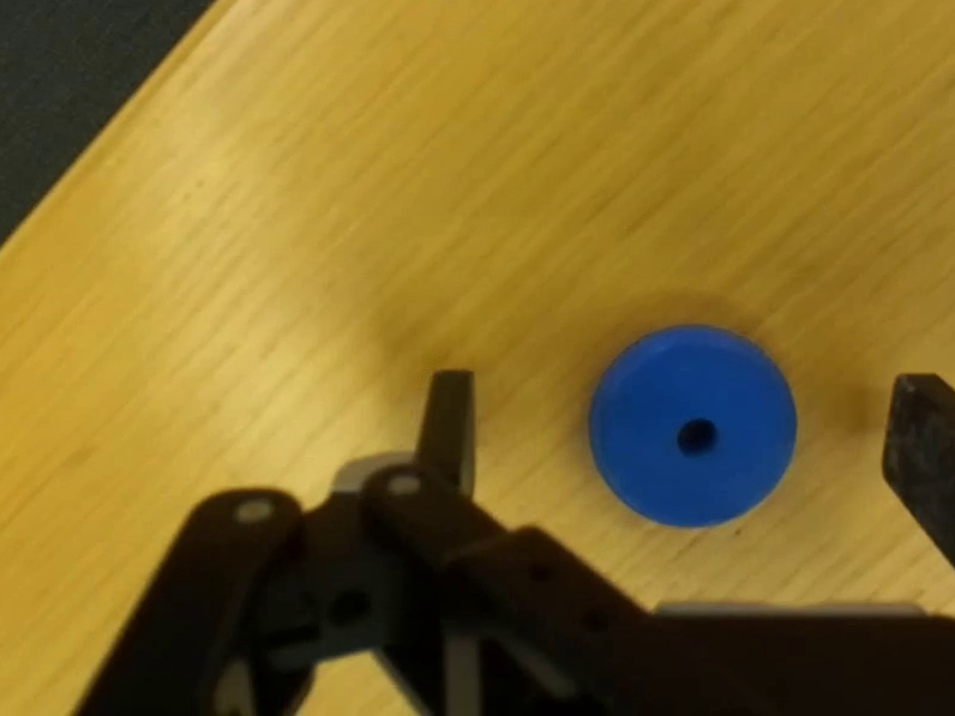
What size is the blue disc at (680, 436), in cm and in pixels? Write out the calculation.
True size ≈ 3.7 cm
Endpoints: (620, 498), (763, 354)
Apparent size = √((763 - 620)² + (498 - 354)²) = 203 px
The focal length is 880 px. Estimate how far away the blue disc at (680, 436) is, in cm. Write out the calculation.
Depth = focal length × true size / apparent size = 880 × 3.7 / 203 = 16.0 cm
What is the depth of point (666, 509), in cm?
16.4
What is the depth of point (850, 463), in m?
0.173
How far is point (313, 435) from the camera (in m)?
0.168
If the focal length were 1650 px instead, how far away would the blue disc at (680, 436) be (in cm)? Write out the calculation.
Depth = focal length × true size / apparent size = 1650 × 3.7 / 203 = 30.1 cm
